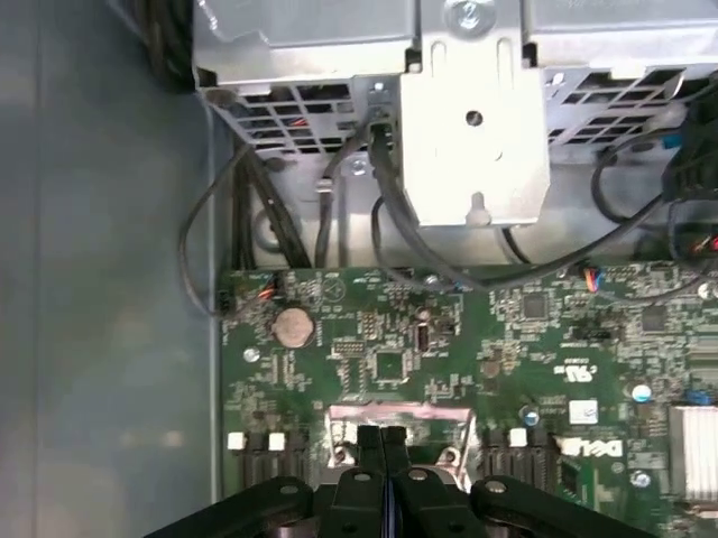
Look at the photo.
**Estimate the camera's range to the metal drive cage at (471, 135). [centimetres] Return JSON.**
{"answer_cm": 14.8}

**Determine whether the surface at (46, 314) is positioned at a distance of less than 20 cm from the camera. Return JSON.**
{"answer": true}

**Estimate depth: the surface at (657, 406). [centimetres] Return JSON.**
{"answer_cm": 21.8}

